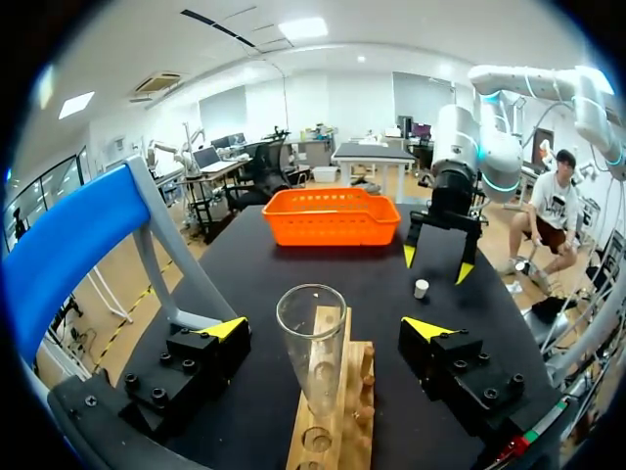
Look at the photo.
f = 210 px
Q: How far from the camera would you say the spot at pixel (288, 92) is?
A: roughly 403.9 cm
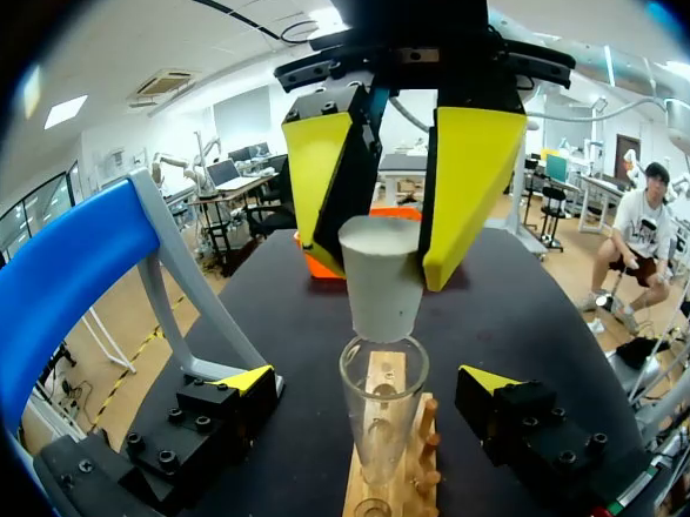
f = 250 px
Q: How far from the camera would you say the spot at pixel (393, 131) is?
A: roughly 448.8 cm
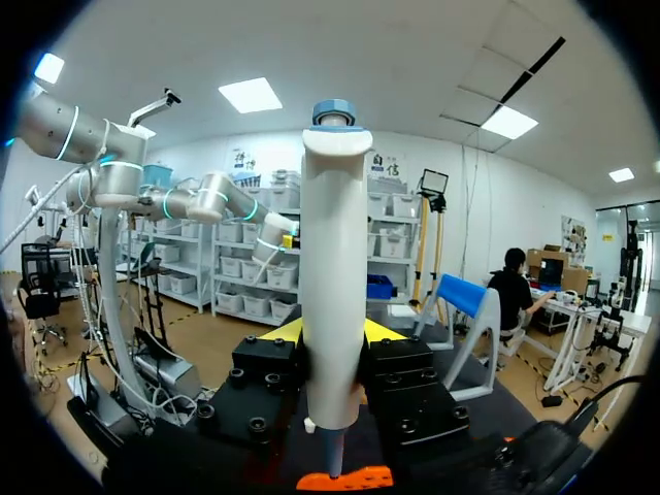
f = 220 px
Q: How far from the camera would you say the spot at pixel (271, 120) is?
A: roughly 254.0 cm
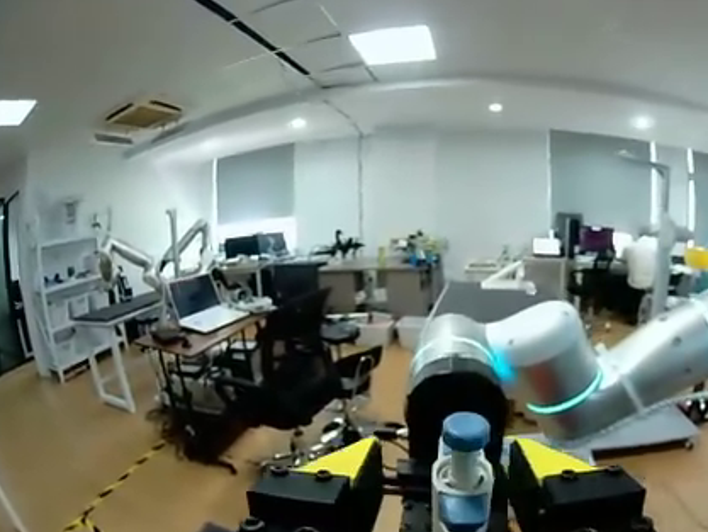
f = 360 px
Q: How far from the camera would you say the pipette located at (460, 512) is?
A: roughly 10.5 cm
